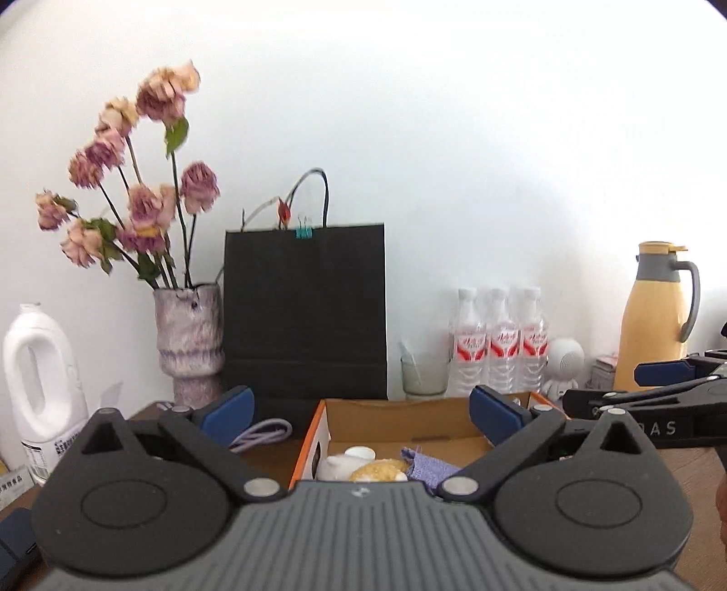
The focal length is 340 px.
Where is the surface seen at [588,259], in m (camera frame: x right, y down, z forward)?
(0.463, -0.093, 0.579)

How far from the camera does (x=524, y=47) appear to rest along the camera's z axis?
0.527 metres

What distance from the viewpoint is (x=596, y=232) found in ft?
1.879

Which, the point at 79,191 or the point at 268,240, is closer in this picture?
the point at 268,240

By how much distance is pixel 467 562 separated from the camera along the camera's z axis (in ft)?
0.128

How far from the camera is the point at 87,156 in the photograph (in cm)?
31.6

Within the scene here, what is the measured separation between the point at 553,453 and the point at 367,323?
411mm

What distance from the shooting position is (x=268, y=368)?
50.4cm

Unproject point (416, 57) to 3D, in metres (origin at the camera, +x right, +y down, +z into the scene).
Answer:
(0.109, -0.496, 0.544)

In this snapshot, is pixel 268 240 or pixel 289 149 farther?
pixel 289 149

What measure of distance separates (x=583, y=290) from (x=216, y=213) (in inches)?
29.11

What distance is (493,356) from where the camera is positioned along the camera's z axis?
1.805 ft

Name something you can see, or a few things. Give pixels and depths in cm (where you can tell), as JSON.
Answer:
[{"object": "white cup", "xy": [358, 453]}, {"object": "glass", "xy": [422, 374]}, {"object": "black paper bag", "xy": [304, 309], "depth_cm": 49.5}, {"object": "white jug", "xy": [41, 377]}, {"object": "purple cable", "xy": [263, 431]}, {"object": "purple cloth", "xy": [430, 466], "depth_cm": 32.6}]

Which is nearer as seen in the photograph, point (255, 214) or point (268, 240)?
point (268, 240)

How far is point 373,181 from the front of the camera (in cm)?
57.6

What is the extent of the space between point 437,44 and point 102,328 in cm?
95.1

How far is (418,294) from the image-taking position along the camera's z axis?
596mm

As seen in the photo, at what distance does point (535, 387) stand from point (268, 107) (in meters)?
0.735
